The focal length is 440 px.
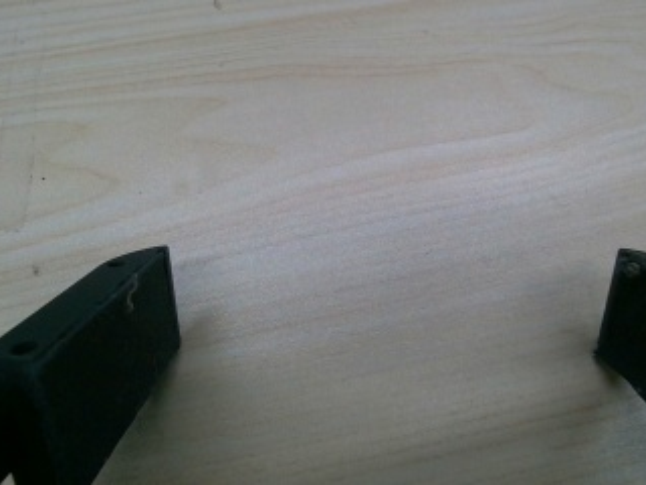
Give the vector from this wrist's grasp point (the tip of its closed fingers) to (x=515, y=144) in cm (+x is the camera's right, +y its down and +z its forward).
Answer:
(3.7, -3.4, 0.8)

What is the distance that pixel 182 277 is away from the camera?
107mm

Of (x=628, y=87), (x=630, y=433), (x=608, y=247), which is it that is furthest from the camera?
(x=628, y=87)

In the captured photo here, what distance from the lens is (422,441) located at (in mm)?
88

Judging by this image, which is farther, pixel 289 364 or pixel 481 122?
pixel 481 122

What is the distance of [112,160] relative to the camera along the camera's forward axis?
0.400 feet

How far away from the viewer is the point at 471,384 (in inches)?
3.64

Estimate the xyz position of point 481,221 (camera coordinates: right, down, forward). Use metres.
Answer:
(0.040, -0.005, 0.109)

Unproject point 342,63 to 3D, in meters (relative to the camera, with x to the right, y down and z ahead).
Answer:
(0.006, -0.056, 0.136)

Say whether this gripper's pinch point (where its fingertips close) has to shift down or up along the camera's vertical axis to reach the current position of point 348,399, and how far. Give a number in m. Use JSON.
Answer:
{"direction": "down", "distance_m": 0.027}

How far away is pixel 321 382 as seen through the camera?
0.309ft

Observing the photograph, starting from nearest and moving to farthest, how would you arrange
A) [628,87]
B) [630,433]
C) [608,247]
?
[630,433] → [608,247] → [628,87]

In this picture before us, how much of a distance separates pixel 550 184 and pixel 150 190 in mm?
106

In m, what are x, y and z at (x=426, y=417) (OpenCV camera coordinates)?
(0.022, 0.037, 0.090)

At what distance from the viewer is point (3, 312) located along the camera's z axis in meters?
0.105

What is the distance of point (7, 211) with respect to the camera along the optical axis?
11.6 centimetres

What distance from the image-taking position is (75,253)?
0.362 ft

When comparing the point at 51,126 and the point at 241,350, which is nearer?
the point at 241,350

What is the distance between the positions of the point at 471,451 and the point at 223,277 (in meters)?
0.067

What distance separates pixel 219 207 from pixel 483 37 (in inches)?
3.99

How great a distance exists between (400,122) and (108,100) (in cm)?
8.7

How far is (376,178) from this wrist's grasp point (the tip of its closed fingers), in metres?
0.024

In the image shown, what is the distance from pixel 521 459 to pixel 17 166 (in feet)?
0.472

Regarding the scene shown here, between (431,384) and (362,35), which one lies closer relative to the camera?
(431,384)

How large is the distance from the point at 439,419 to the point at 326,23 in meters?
0.125

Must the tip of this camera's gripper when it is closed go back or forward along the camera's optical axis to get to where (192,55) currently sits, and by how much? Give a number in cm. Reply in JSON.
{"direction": "forward", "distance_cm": 2.8}

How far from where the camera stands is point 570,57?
0.440ft
